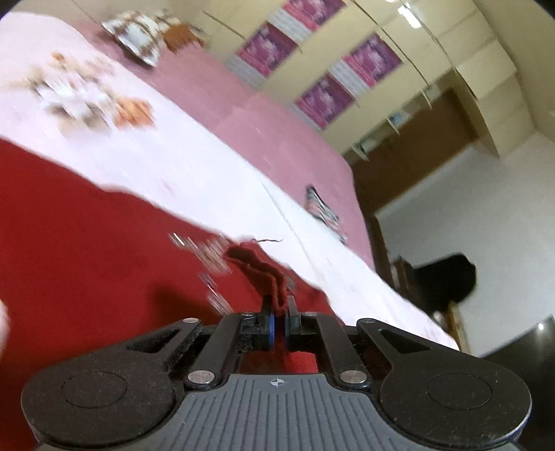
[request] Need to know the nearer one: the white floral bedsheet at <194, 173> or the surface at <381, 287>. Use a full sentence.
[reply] The white floral bedsheet at <194, 173> and the surface at <381, 287> differ in depth, and the closer of them is the white floral bedsheet at <194, 173>.
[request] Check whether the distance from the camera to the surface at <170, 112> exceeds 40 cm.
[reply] no
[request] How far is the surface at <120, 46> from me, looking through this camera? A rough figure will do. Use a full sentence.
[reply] The z-distance from the camera to the surface at <120, 46> is 75 cm.
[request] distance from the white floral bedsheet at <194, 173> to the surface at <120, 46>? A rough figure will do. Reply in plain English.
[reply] Straight-line distance, the white floral bedsheet at <194, 173> to the surface at <120, 46>: 109 cm.
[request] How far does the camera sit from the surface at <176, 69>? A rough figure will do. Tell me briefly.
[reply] The camera depth at the surface at <176, 69> is 102 cm.
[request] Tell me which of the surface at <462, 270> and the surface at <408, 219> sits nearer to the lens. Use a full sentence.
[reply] Of the surface at <462, 270> and the surface at <408, 219>, the shallower in depth is the surface at <462, 270>.
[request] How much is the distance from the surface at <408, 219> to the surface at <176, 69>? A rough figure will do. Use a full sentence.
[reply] The real-world distance between the surface at <408, 219> and the surface at <176, 69> is approximately 283 cm.
